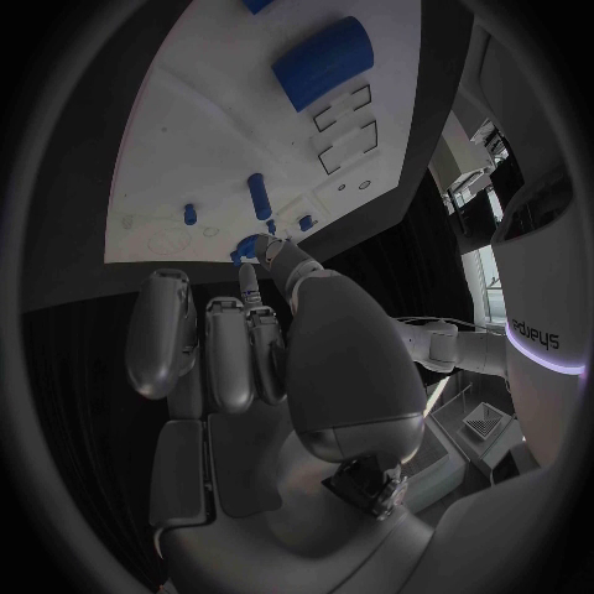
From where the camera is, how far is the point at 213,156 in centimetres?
10.8

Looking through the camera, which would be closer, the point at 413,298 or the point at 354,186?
the point at 354,186

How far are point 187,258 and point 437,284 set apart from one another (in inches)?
63.16

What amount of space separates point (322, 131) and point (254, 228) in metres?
0.178

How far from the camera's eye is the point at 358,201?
1.002ft

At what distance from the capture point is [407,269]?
1.196 meters

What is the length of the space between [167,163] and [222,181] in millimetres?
55

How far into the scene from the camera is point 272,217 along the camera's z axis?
265 millimetres

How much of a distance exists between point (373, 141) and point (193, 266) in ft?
1.135

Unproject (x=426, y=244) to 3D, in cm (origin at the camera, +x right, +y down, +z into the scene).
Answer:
(111.7, -34.6, 110.2)

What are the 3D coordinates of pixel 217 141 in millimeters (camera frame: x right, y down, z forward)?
(-58, -94, 98)

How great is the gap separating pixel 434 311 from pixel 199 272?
1.595 m

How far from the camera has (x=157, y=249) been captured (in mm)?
190

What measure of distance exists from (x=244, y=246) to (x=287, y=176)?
0.143 metres

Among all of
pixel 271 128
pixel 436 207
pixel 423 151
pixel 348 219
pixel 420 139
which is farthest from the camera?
pixel 436 207

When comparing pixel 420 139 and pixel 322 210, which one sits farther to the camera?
pixel 322 210

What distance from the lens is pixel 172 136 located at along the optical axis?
0.075m

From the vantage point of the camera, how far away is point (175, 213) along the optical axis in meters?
0.139

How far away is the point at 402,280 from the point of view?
1.189 meters

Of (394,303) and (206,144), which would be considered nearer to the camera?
(206,144)

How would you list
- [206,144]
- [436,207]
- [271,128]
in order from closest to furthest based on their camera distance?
1. [206,144]
2. [271,128]
3. [436,207]

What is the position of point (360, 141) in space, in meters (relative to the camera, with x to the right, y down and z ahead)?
(0.072, -0.131, 0.138)

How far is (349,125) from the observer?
0.120 metres
